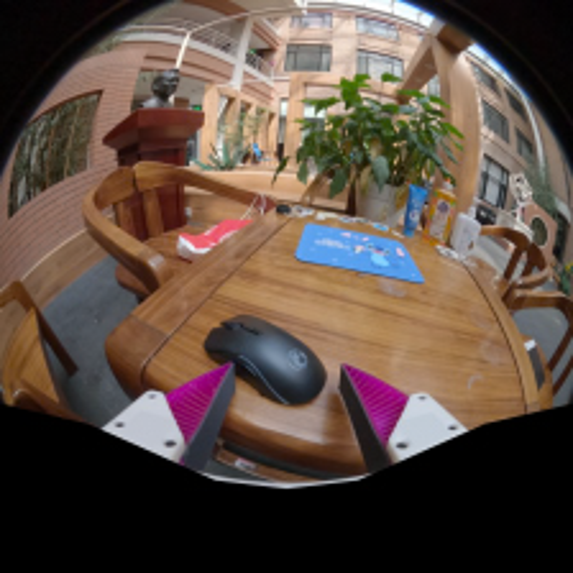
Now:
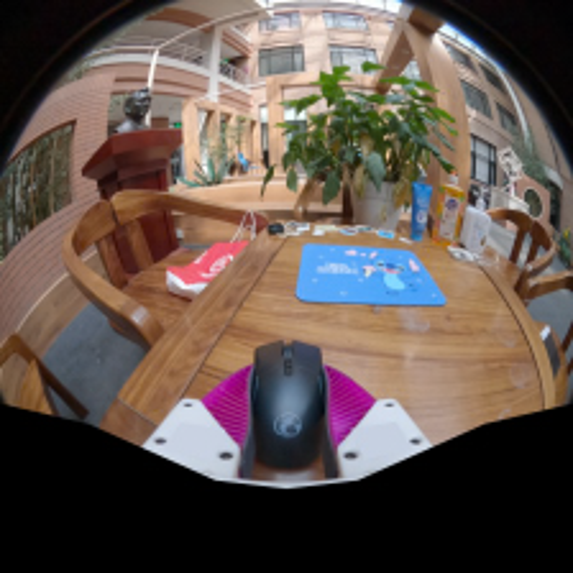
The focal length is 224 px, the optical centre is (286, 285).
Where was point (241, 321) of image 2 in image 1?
[248, 268]
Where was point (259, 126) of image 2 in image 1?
[277, 119]
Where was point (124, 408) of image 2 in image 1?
[135, 322]
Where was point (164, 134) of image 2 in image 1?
[188, 114]
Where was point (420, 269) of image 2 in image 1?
[405, 256]
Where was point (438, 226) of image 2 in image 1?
[429, 226]
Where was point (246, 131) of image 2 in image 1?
[264, 123]
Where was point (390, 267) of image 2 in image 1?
[378, 249]
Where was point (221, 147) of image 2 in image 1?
[237, 134]
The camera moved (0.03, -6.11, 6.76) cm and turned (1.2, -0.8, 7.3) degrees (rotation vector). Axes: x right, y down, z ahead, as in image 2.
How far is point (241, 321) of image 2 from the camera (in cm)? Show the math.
Match in image 1: (248, 268)
Lens distortion: small
With the camera's turn undone = (248, 268) rotated by (-1.2, 0.8, -7.3) degrees = (250, 277)
Shift in y = 277 − 321 = -44 px
Pixels from centre = 277 − 285 = -8 px
Depth = (focal length × move down − pixels from centre × move ahead) / shift = (224 × (-6.11) − (-8) × 6.76) / (-44) = (-1368.64 − (-54.08)) / (-44) = -1314.56 / (-44) = 29.9 cm
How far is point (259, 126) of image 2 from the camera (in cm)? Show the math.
Match in image 1: (277, 119)
Lens distortion: too large to triangulate
Depth by eye ≈ 561.8 cm
